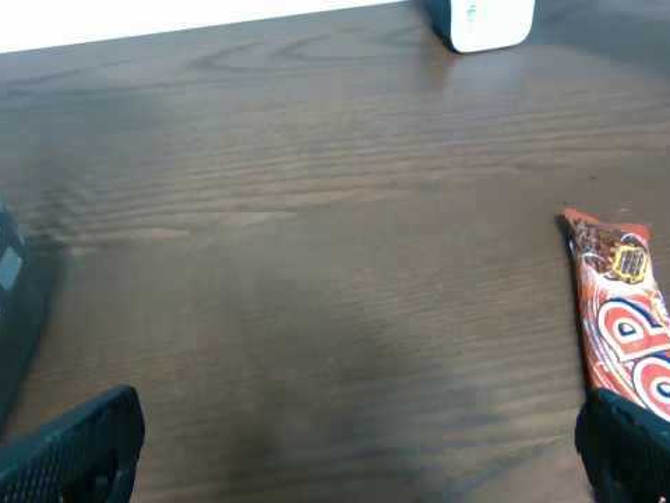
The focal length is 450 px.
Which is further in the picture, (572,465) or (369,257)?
(369,257)

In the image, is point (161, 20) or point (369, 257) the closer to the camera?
point (369, 257)

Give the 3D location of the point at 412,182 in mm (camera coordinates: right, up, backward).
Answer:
(57, 50, -329)

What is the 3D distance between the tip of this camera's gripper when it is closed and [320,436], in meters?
0.13

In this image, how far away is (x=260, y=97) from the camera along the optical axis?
41.8 centimetres

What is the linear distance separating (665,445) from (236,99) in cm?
41.1

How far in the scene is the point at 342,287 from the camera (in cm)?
26.8

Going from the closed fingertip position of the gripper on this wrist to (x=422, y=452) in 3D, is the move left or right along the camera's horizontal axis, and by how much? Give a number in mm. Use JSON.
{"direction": "right", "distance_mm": 36}

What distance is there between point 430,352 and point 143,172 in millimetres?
253

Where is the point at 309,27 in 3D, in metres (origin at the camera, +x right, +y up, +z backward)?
(-0.029, 0.255, -0.516)

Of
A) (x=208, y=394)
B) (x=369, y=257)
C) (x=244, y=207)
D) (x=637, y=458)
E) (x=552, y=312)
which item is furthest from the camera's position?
(x=244, y=207)

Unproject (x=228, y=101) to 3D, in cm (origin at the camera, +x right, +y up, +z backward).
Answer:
(-9.6, 13.6, -41.4)

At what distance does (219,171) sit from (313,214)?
8.8 centimetres

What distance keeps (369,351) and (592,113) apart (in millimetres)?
301

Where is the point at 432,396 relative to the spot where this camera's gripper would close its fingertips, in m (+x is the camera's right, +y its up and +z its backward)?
(0.044, -0.037, -0.126)

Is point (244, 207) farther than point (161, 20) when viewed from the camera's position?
No

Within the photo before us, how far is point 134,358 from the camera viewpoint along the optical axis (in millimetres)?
244

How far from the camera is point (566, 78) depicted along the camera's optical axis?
0.42 m

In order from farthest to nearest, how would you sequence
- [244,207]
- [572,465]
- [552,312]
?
[244,207]
[552,312]
[572,465]

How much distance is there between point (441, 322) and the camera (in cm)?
24.9

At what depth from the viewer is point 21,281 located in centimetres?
23.7

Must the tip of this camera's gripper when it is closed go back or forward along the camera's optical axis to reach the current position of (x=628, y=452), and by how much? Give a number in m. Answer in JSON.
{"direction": "back", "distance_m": 0.019}

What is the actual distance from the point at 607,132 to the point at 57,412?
0.42m

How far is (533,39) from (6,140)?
1.695ft

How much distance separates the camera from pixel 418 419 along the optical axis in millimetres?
214

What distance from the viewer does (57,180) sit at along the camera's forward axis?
1.141ft

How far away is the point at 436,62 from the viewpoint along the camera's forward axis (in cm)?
45.2
